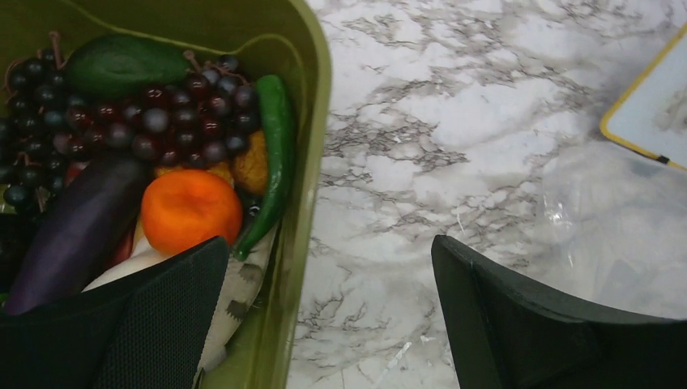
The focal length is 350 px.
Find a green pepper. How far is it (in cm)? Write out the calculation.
Position in the image: (274, 146)
Opposite edges: (260, 238), (282, 82)
Size in pixels = sqrt((282 - 260)^2 + (238 - 82)^2) = 158 px
Actual size: about 13.3 cm
Distance from the camera = focal length * actual size / size in pixels = 350 * 13.3 / 158 = 29.5 cm
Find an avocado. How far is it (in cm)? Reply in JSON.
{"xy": [121, 63], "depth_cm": 27.9}
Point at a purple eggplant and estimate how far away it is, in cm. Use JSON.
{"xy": [73, 231], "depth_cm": 25.0}
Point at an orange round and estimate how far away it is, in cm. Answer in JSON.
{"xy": [190, 209], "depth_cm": 24.8}
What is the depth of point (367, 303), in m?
0.374
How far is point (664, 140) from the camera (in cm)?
42.5
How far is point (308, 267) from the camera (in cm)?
36.7
